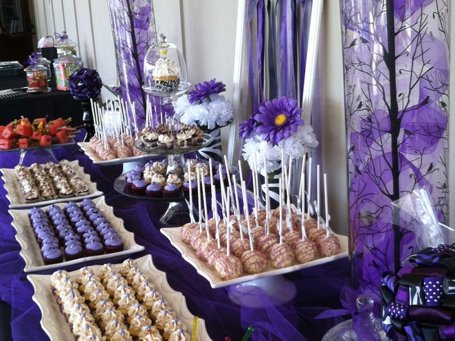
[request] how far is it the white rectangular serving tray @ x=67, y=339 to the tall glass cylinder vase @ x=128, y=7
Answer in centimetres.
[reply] 180.0
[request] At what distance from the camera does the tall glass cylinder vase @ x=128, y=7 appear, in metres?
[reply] 3.118
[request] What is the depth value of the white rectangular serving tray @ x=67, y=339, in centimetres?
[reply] 153.6
